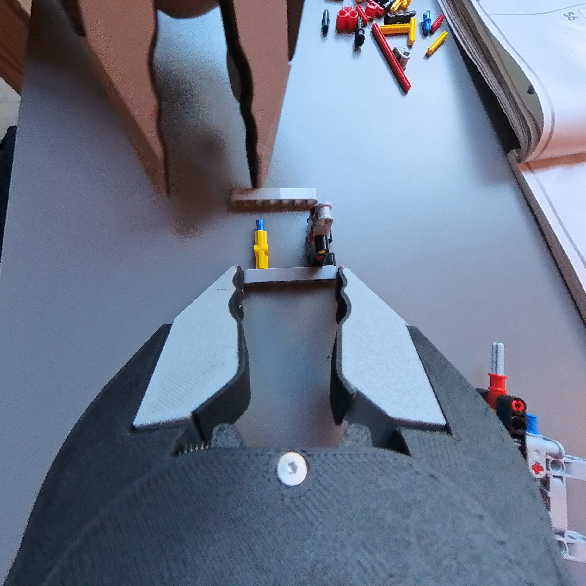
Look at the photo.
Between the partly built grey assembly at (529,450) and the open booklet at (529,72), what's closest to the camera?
The partly built grey assembly.

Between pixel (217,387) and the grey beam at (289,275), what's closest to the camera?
Pixel (217,387).

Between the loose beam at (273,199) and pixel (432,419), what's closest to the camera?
Pixel (432,419).

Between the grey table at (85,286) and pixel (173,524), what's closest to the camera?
Pixel (173,524).

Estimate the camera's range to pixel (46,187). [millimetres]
162 millimetres.

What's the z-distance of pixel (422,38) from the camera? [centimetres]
19.9 centimetres.

